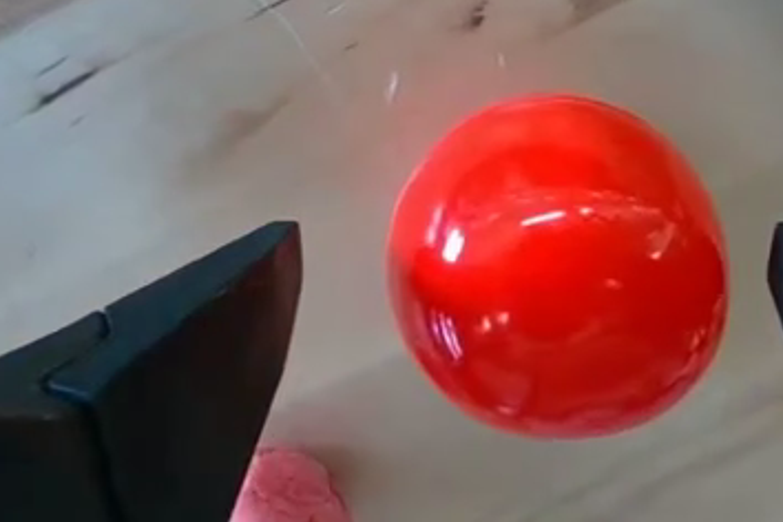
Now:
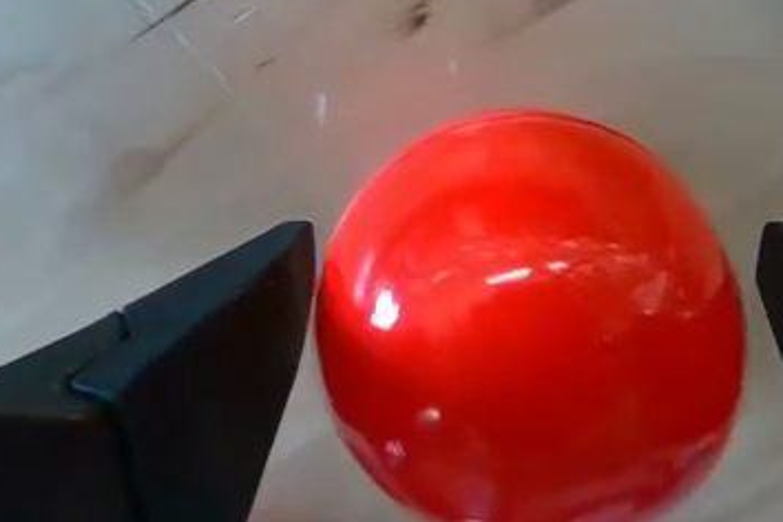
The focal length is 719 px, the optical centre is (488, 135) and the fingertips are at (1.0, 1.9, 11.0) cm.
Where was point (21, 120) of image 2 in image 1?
[148, 81]
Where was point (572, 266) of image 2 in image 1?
[598, 212]
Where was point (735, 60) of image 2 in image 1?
[731, 69]
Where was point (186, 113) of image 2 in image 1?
[282, 84]
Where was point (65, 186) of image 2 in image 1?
[176, 140]
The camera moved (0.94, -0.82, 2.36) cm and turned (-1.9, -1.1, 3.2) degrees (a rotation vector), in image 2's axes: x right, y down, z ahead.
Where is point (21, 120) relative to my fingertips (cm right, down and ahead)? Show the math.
In image 1: (148, 81)
Lens distortion: small
Corrected for the turn = (148, 81) rotated by (1.9, 1.1, -3.2) degrees = (161, 76)
Shift in x = 161 − 21 = 140 px
Pixels from centre = 161 − 488 = -327 px
Depth = (focal length × move right − pixels from centre × move ahead) / shift = (719 × 0.94 − (-327) × 2.36) / 140 = (675.86 − (-771.72)) / 140 = 1447.58 / 140 = 10.3 cm
Right of the camera = (x − centre x) × depth / focal length = (21 − 488) × 10.3 / 719 = -6.7 cm
Down from the camera = (y − centre y) × depth / focal length = (120 − 135) × 10.3 / 719 = -0.2 cm
Offset = (right, down, depth) − fingertips = (-6.7, -0.2, 10.3) − (1.0, 1.9, 11.0) = (-7.7, -2.1, -0.7) cm
If I closed now, would that point be between the fingertips? no
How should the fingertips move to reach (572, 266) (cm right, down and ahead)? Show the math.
In image 1: (598, 212)
Lens distortion: small
Corrected for the turn = (598, 212) rotated by (1.9, 1.1, -3.2) degrees = (615, 182)
Shift in y = 182 − 266 = -84 px
Pixels from centre = 182 − 135 = 47 px
Depth = (focal length × move down − pixels from centre × move ahead) / shift = (719 × (-0.82) − 47 × 2.36) / (-84) = (-589.58 − 110.92) / (-84) = -700.5 / (-84) = 8.3 cm
Right of the camera = (x − centre x) × depth / focal length = (572 − 488) × 8.3 / 719 = 1.0 cm
Down from the camera = (y − centre y) × depth / focal length = (266 − 135) × 8.3 / 719 = 1.5 cm
Offset = (right, down, depth) − fingertips = (1.0, 1.5, 8.3) − (1.0, 1.9, 11.0) = (0.0, -0.4, -2.7) cm
If I closed now, would that point be between the fingertips? maybe
